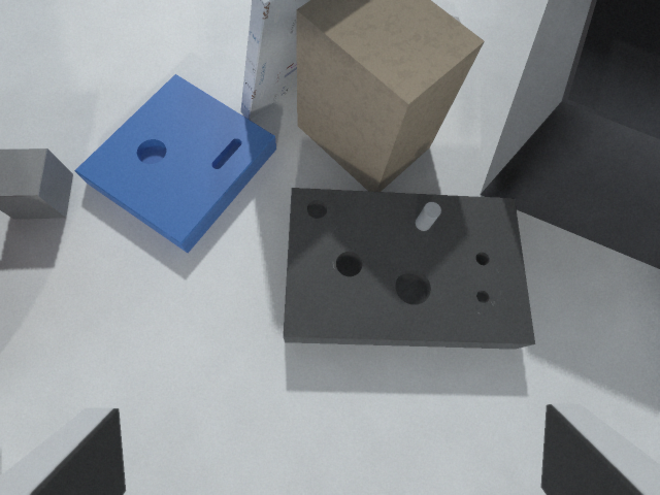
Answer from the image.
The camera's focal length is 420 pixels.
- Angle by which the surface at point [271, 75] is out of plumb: 15°
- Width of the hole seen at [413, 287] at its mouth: 0.6 in
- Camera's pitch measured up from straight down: 20°
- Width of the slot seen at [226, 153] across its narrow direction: 0.2 in
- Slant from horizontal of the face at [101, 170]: 0°
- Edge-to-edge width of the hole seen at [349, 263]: 0.4 in
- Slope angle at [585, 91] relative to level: 0°
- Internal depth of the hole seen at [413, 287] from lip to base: 0.2 in
